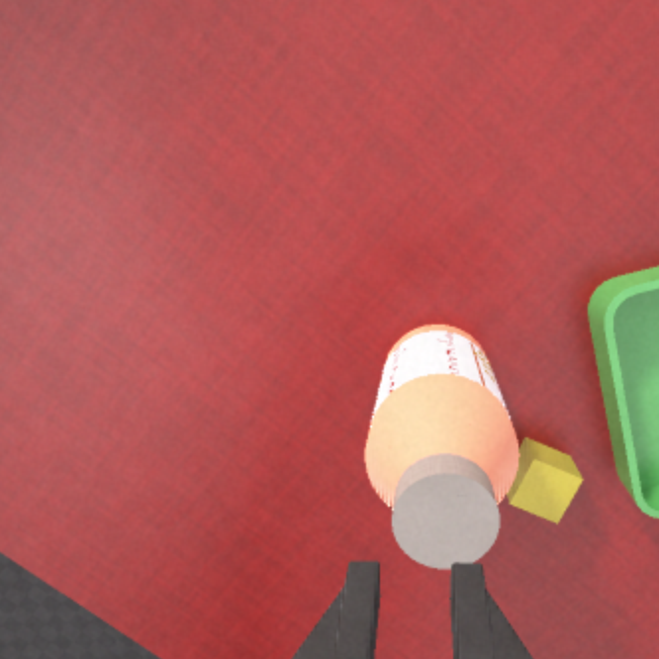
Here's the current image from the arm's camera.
Pointing the fingers straight at the bottle @ (442,446) calls for a shift of 0.01 m to the right and 0.01 m up.
For the jaws to reach pixel (28,270), they need to travel 0.19 m to the left, 0.04 m up and 0.17 m forward.
The separation between the fingertips and the block @ (543,481) measures 0.16 m.
To be in line with pixel (337,497), the fingertips should slide 0.04 m to the left.
